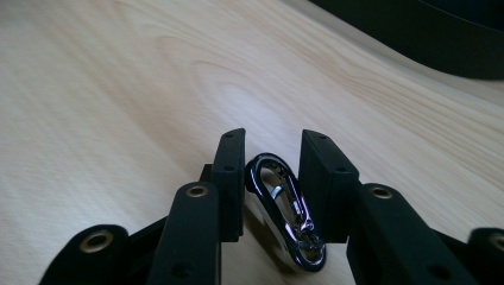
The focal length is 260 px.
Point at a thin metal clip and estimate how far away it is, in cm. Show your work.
Pixel: (295, 232)
Endpoints: (256, 156), (320, 267)
Apparent span = sqrt((320 - 256)^2 + (267 - 156)^2) = 128 px
Real span ≈ 4.1 cm
Depth = focal length * real span / apparent span = 260 * 4.1 / 128 = 8.3 cm
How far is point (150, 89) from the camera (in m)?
0.13
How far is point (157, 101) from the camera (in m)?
0.13
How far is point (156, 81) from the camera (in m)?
0.14
